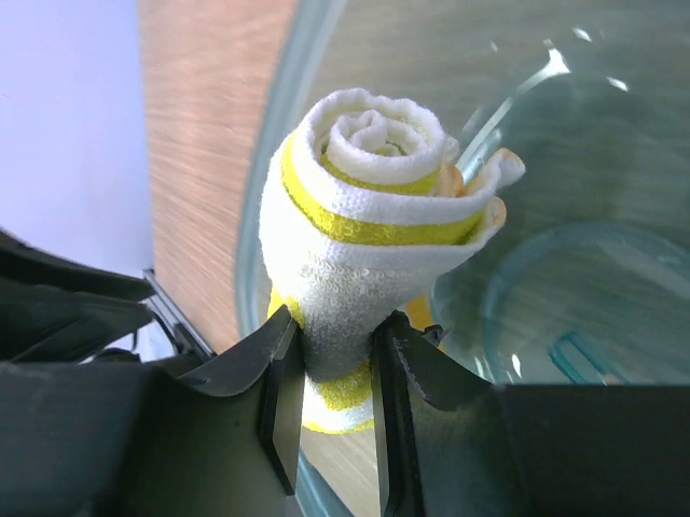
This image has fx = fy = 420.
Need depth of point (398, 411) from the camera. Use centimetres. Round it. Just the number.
8

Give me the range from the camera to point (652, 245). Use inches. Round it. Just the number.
5

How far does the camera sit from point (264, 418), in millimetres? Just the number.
67

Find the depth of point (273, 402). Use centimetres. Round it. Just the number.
7

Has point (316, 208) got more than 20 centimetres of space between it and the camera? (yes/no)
no

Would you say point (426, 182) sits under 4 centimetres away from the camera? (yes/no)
no

